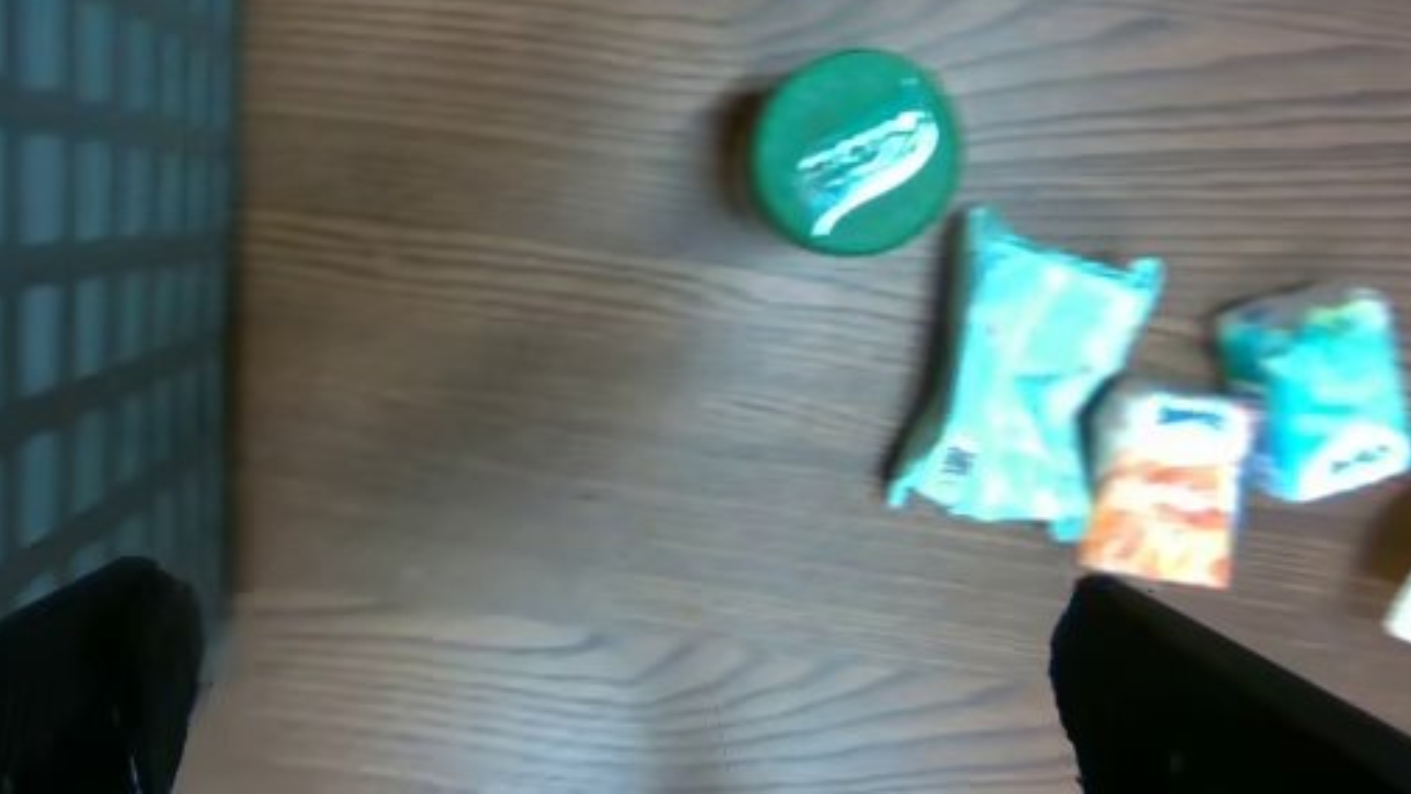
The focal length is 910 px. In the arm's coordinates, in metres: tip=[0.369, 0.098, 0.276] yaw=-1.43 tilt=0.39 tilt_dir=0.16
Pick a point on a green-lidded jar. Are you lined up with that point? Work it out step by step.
Green-lidded jar: pixel (856, 132)
Spot straight below the gripper: (618, 330)
Gap right in the picture ≈ 0.073 m
Gap up in the picture ≈ 0.071 m
Picture right, in the arm's axes = (cos(yaw), sin(yaw)) = (cos(-1.43), sin(-1.43)) = (0.140, -0.990)
Picture up, in the arm's axes = (-sin(yaw), cos(yaw)) = (0.990, 0.140)
Move = gap right × picture right + gap up × picture up = 0.073 × (0.140, -0.990) + 0.071 × (0.990, 0.140) = (0.081, -0.062) m
Goal = tip + move = (0.369, 0.098) + (0.081, -0.062) = (0.450, 0.036) m
Length of the move = √(0.081² + (-0.062)²) = 0.102 m
Lined up (within 0.02 m)? 0.102 ≥ 0.02, so no
